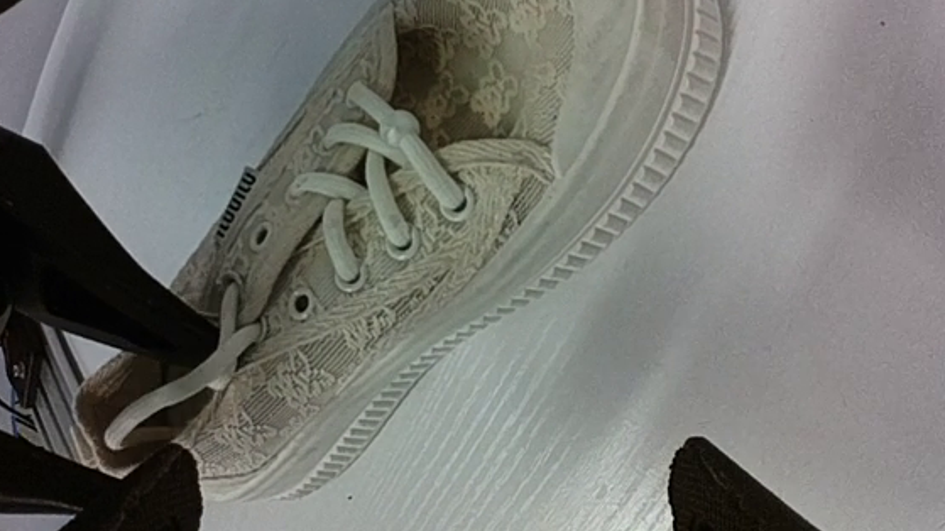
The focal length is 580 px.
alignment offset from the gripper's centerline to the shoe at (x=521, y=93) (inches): right 1, then up 2
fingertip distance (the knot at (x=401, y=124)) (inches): 3
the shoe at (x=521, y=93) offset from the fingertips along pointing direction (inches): 3
